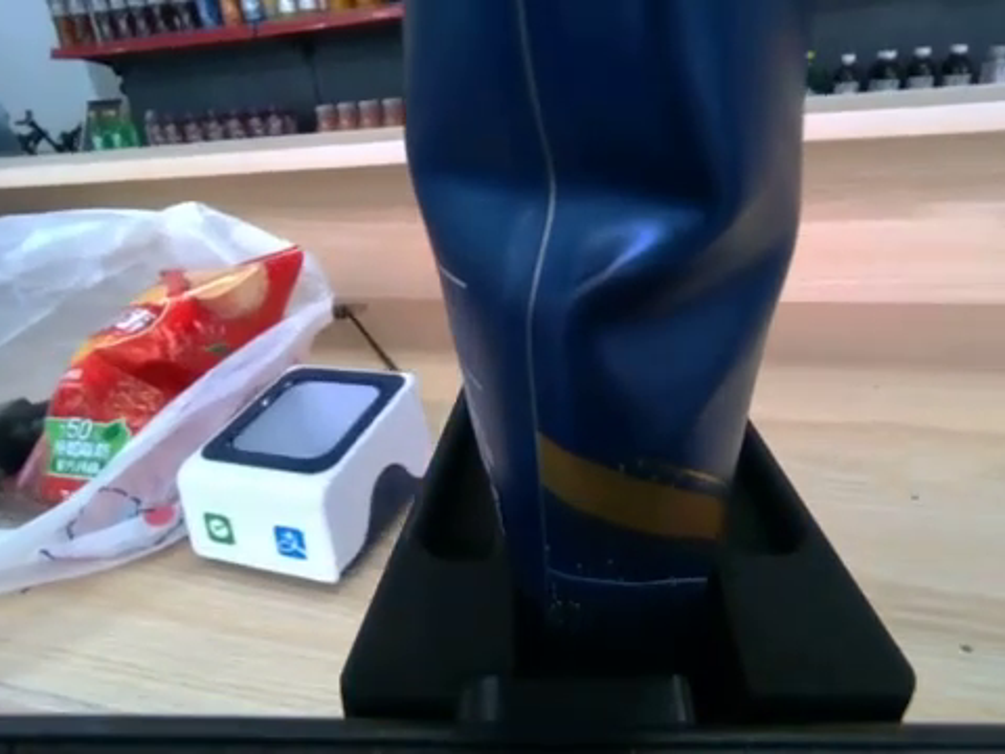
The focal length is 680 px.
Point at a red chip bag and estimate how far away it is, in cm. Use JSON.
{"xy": [202, 313], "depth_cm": 43.8}
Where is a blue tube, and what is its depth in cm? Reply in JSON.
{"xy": [616, 321], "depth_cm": 5.4}
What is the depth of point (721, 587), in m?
0.075
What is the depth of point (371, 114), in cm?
176.0
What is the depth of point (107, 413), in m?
0.402
